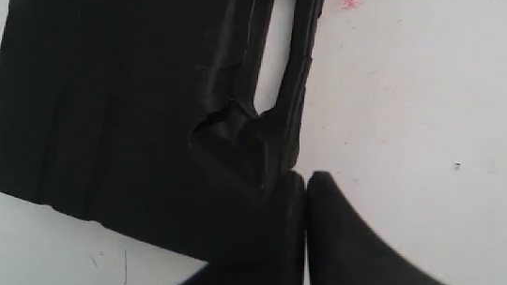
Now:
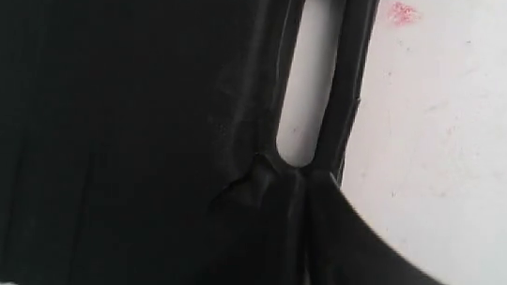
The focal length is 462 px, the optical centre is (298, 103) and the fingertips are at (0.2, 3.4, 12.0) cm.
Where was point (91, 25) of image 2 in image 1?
[113, 1]
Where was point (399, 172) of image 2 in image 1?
[350, 124]
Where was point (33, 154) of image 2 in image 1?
[67, 98]
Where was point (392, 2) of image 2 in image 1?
out of view
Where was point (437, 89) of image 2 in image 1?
[376, 57]
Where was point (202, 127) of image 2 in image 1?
[190, 74]
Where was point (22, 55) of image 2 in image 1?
[62, 24]
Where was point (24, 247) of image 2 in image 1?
[58, 174]
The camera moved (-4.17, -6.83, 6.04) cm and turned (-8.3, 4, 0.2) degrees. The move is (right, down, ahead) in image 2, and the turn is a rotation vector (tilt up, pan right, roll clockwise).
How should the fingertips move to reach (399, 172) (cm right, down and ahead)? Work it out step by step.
Same point in image 1: (350, 124)
Lens distortion: small
Corrected for the turn = (350, 124) rotated by (8.3, -4, -0.2) degrees = (318, 57)
Parallax in y = 57 − 172 = -115 px
Pixels from centre = 57 − 103 = -46 px
Depth = (focal length × move down − pixels from centre × move ahead) ÷ parallax = (462 × (-6.83) − (-46) × 6.04) ÷ (-115) = (-3155.46 − (-277.84)) ÷ (-115) = -2877.62 ÷ (-115) = 25.0 cm
Right of the camera = (x − centre x) × depth ÷ focal length = (399 − 298) × 25.0 ÷ 462 = 5.5 cm
Down from the camera = (y − centre y) × depth ÷ focal length = (172 − 103) × 25.0 ÷ 462 = 3.7 cm
Offset = (right, down, depth) − fingertips = (5.5, 3.7, 25.0) − (0.2, 3.4, 12.0) = (5.3, 0.3, 13.0) cm
Would closing now pinch that exact spot? no
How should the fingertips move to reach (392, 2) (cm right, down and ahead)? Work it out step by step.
Same point in image 1: out of view, so can't triangulate
Estimated depth ≈ 24.7 cm
Right of the camera = (x − centre x) × depth ÷ focal length = (392 − 298) × 24.7 ÷ 462 = 5.0 cm
Down from the camera = (y − centre y) × depth ÷ focal length = (2 − 103) × 24.7 ÷ 462 = -5.4 cm
Offset = (right, down, depth) − fingertips = (5.0, -5.4, 24.7) − (0.2, 3.4, 12.0) = (4.8, -8.8, 12.7) cm
Would closing now pinch that exact spot? no
